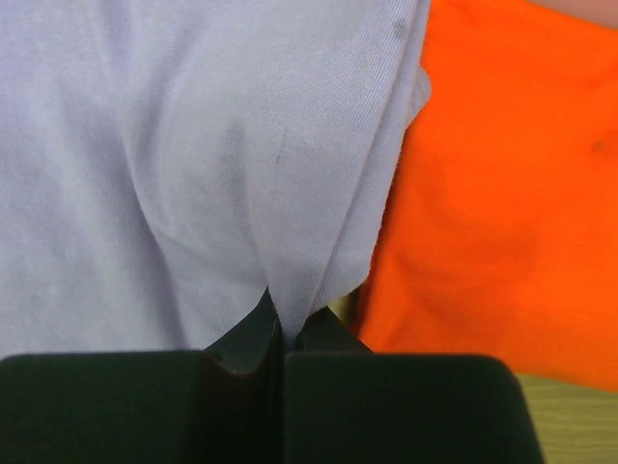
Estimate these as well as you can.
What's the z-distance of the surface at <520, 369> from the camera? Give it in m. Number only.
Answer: 0.210
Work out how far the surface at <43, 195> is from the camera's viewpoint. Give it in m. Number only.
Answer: 0.177
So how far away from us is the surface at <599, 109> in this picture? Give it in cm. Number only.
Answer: 20.2
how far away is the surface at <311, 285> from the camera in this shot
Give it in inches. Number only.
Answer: 4.1
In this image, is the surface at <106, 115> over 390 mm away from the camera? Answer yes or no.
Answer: No
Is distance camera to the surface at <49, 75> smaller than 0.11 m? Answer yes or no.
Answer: No
